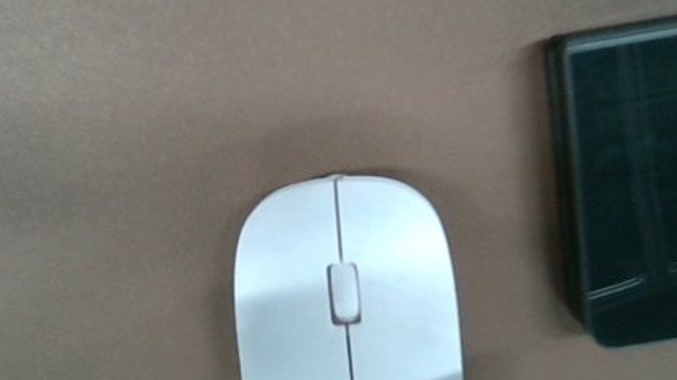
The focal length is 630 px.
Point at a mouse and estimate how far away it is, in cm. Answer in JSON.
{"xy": [348, 329], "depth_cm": 15.2}
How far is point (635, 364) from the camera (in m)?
0.182
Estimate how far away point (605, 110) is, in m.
0.153
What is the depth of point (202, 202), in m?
0.168
